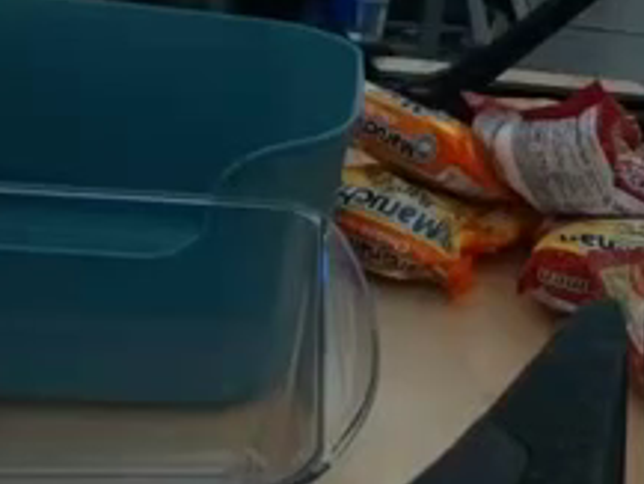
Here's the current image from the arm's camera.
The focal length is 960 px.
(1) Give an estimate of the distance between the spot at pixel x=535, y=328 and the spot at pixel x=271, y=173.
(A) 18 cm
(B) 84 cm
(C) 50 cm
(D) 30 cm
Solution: (A) 18 cm
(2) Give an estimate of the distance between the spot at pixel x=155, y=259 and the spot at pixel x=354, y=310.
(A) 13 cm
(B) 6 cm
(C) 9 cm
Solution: (A) 13 cm
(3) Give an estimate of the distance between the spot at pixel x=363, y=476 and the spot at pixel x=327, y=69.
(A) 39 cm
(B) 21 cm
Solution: (B) 21 cm
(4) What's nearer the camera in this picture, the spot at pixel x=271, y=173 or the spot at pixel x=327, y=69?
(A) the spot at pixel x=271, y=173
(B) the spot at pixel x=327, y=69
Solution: (A) the spot at pixel x=271, y=173
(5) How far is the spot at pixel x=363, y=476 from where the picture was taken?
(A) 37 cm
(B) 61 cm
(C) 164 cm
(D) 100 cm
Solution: (A) 37 cm
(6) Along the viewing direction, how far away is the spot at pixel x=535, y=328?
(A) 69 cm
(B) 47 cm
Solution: (B) 47 cm
